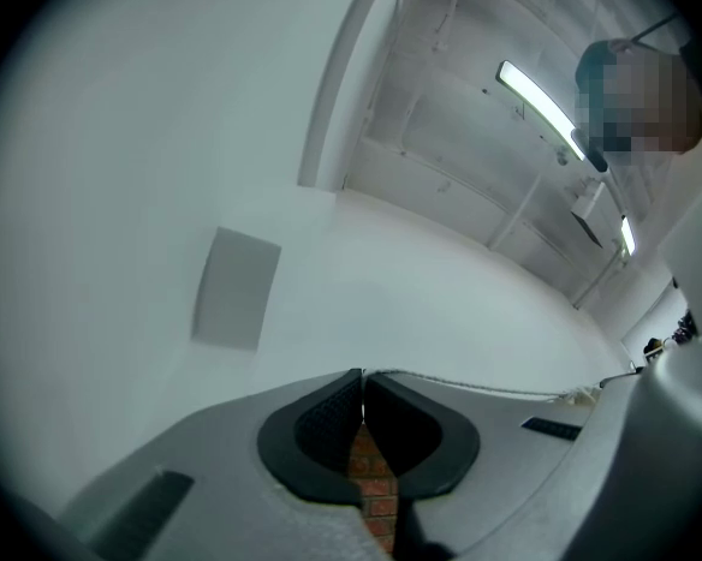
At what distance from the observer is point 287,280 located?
0.554 m

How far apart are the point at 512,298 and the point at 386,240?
1.028m

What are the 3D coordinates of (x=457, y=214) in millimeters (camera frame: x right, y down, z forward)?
(1062, -667, 1595)

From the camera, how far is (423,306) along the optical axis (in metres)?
0.680

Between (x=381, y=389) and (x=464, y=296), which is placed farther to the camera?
(x=464, y=296)

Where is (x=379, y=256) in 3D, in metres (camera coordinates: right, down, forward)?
(0.134, -0.115, 0.854)

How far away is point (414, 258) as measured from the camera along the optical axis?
3.112 feet

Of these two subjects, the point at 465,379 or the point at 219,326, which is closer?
the point at 219,326

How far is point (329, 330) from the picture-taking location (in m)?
0.483

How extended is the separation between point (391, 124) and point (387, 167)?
1.333 ft

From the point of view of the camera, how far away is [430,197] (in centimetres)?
155.2

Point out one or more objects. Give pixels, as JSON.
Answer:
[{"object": "cord", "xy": [491, 389]}]

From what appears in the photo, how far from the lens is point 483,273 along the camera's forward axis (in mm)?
1157

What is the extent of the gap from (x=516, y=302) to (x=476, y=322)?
68.9 centimetres

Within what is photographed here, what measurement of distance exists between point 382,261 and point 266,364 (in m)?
0.642

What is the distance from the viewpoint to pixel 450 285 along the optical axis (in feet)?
2.857

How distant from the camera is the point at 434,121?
1226 millimetres

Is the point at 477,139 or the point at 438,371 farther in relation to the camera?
the point at 477,139
